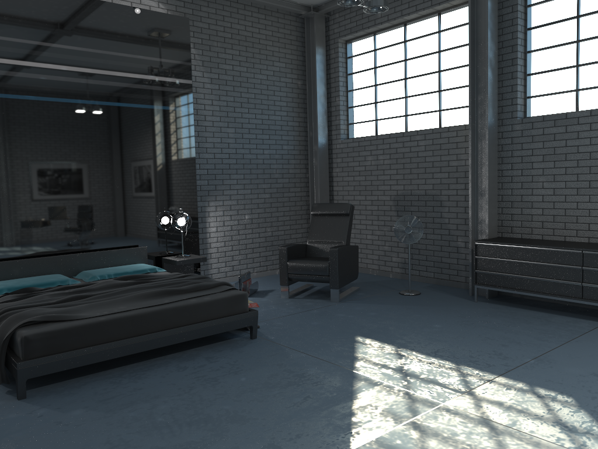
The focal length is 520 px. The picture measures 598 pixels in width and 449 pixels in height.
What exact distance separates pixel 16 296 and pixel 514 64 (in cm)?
553

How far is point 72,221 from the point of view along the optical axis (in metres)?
5.79

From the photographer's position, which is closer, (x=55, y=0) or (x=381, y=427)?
(x=381, y=427)

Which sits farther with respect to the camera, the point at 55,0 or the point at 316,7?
the point at 316,7

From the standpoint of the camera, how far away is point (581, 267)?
15.9 feet

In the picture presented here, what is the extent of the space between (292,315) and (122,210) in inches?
95.6

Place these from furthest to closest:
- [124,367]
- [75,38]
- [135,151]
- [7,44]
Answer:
[135,151] > [75,38] > [7,44] > [124,367]

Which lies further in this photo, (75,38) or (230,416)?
(75,38)

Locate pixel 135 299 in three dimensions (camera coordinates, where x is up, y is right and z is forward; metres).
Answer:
(-0.62, -1.34, 4.25)

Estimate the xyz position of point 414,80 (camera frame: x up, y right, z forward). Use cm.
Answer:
(195, 157, 701)

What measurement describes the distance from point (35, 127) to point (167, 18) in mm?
2113

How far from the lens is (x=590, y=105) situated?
5356mm

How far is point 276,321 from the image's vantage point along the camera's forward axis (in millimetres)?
5168

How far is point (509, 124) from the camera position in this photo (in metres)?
5.83

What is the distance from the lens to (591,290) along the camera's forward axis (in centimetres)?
480

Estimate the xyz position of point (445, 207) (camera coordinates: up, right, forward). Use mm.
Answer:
(218, 1858, 6550)

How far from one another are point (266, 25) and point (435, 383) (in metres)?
5.84

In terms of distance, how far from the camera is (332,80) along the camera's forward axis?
26.1ft

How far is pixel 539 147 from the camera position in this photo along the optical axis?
5.58 m

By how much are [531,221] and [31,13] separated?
229 inches

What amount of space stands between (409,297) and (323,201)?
246 cm

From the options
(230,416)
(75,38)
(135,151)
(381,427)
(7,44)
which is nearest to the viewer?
(381,427)

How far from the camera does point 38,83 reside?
5509 millimetres
